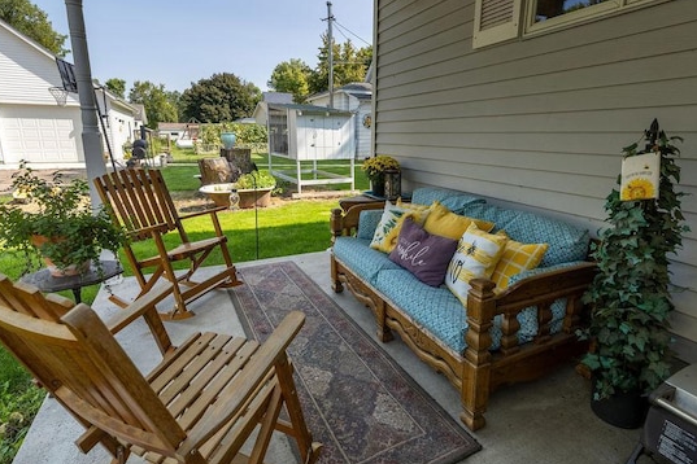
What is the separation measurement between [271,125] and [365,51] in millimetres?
14916

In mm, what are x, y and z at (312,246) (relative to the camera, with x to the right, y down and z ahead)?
(-432, 173, 4362)

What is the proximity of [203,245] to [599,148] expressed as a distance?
2.89 metres

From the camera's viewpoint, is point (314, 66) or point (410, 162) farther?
point (314, 66)

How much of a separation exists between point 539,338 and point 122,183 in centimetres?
303

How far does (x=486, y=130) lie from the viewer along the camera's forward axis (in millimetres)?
2751

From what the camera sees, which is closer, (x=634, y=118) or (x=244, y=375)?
(x=244, y=375)

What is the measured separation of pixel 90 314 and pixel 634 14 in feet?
8.34

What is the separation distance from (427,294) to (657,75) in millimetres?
1582

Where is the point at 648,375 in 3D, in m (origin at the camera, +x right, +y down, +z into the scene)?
(1.29, 0.62, 1.54)

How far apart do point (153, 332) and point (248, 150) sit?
7021 mm

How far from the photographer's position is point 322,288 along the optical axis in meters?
3.24

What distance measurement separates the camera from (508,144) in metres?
2.57

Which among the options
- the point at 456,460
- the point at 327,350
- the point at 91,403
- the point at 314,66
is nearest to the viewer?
the point at 91,403

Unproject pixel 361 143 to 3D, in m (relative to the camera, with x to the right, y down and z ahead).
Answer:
(0.55, -3.71, 14.82)

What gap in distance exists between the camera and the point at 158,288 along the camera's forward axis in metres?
1.51

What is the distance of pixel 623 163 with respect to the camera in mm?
1516

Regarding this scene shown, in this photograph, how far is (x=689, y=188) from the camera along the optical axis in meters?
1.64

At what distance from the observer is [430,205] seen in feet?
9.81

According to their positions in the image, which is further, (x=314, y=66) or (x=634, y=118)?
(x=314, y=66)

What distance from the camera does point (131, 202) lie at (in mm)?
2823

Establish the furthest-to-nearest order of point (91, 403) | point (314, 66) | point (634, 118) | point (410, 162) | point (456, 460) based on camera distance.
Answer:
point (314, 66), point (410, 162), point (634, 118), point (456, 460), point (91, 403)

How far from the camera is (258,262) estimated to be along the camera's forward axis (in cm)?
383
